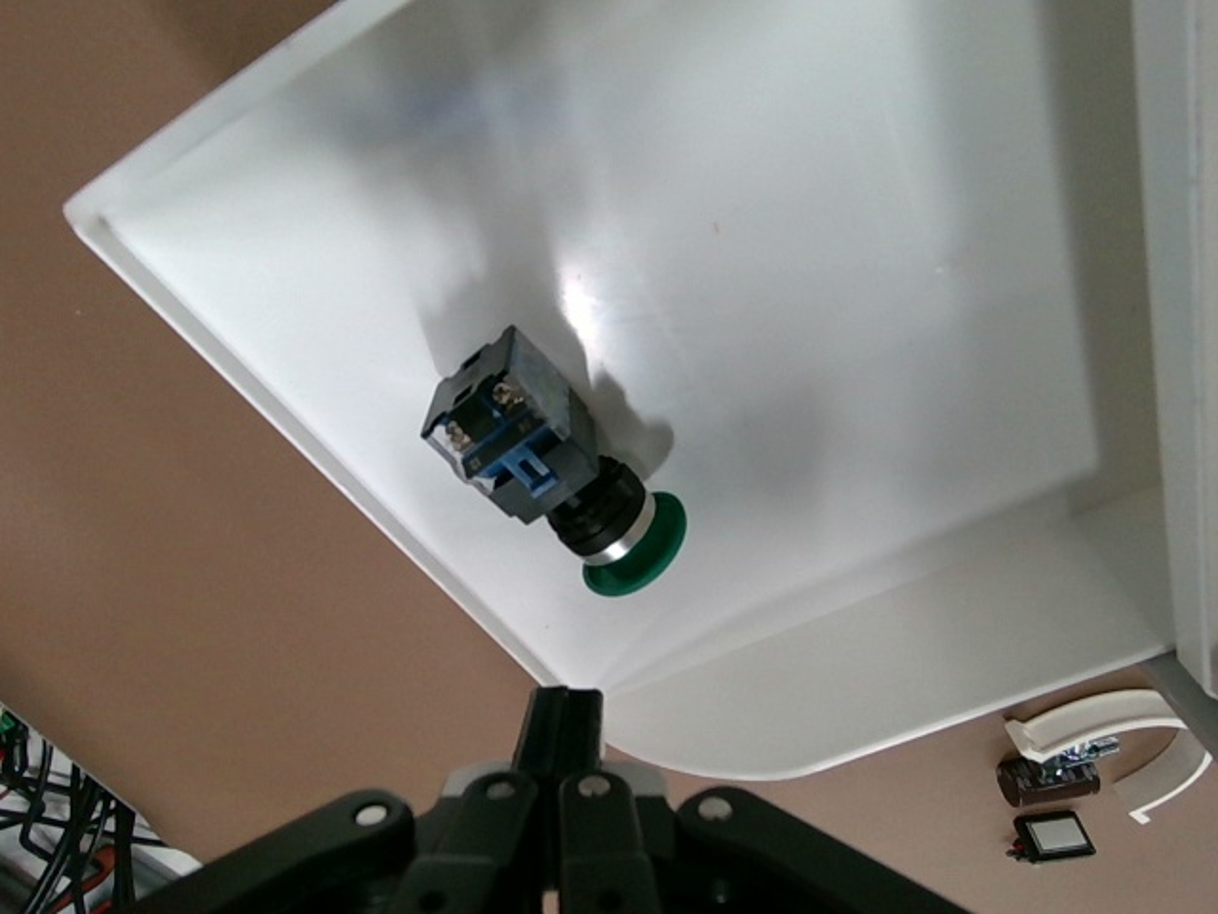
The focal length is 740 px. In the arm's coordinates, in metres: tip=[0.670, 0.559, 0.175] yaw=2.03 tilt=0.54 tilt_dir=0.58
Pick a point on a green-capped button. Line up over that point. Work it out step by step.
Green-capped button: pixel (552, 473)
Where the gripper would land: (558, 538)
Gap right in the image ≈ -0.001 m
Gap up in the image ≈ 0.026 m
Image right, in the arm's axes = (cos(yaw), sin(yaw)) = (cos(2.03), sin(2.03)) = (-0.443, 0.896)
Image up, in the arm's axes = (-sin(yaw), cos(yaw)) = (-0.896, -0.443)
Move = gap right · image right + gap up · image up = -0.001 · (-0.443, 0.896) + 0.026 · (-0.896, -0.443) = (-0.023, -0.012) m
Goal = tip + move = (0.670, 0.559) + (-0.023, -0.012) = (0.647, 0.547) m
Length of the move = √((-0.023)² + (-0.012)²) = 0.026 m
Lined up to begin with (within 0.02 m)? 0.026 ≥ 0.02, so no
